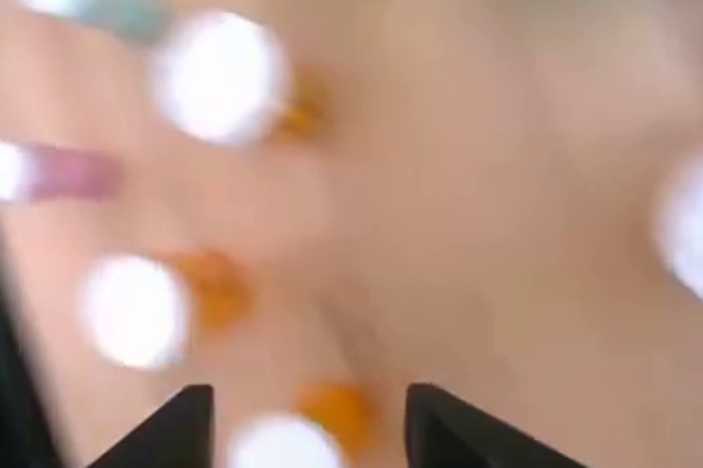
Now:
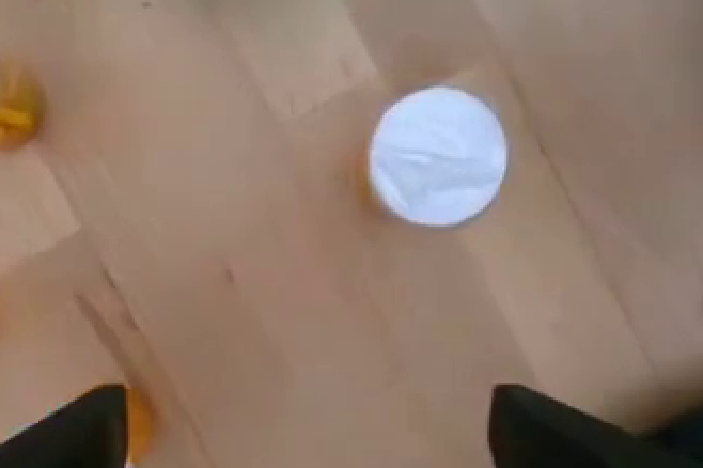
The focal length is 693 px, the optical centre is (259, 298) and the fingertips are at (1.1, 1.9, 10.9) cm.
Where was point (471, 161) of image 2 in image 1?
out of view
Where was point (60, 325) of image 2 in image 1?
[299, 320]
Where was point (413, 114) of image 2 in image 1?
out of view
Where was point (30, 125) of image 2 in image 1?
[313, 124]
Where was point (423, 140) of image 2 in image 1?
out of view
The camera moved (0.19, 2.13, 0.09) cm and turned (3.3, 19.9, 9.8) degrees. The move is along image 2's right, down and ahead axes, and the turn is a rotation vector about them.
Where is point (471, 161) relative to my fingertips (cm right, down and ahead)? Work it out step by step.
Match in image 1: out of view, so can't triangulate
Depth by eye ≈ 22.5 cm
Right of the camera = (x - centre x) × depth / focal length = (471 - 259) × 22.5 / 693 = 6.9 cm
Down from the camera = (y - centre y) × depth / focal length = (161 - 298) × 22.5 / 693 = -4.4 cm
From the fingertips = (right, down, depth) - fingertips = (6.9, -4.4, 22.5) - (1.1, 1.9, 10.9) = (5.8, -6.3, 11.6) cm
Between the fingers? no
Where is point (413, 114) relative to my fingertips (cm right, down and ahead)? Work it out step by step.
Match in image 1: out of view, so can't triangulate
Depth by eye ≈ 22.5 cm
Right of the camera = (x - centre x) × depth / focal length = (413 - 259) × 22.5 / 693 = 5.0 cm
Down from the camera = (y - centre y) × depth / focal length = (114 - 298) × 22.5 / 693 = -6.0 cm
From the fingertips = (right, down, depth) - fingertips = (5.0, -6.0, 22.5) - (1.1, 1.9, 10.9) = (3.9, -7.9, 11.6) cm
Between the fingers? no
